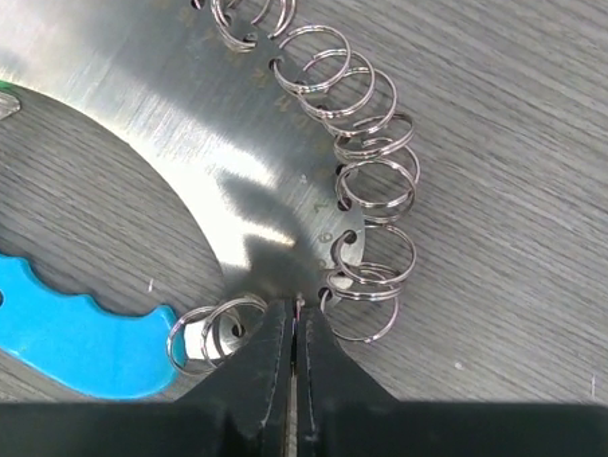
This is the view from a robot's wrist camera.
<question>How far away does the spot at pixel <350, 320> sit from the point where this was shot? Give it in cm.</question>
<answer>15.6cm</answer>
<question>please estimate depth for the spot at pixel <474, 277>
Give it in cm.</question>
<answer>15.5cm</answer>
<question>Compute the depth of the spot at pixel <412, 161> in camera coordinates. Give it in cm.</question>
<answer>15.7cm</answer>
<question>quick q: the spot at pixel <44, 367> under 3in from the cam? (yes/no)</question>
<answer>No</answer>
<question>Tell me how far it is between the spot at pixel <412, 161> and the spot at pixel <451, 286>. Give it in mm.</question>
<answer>39mm</answer>
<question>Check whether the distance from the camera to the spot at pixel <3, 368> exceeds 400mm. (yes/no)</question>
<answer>No</answer>
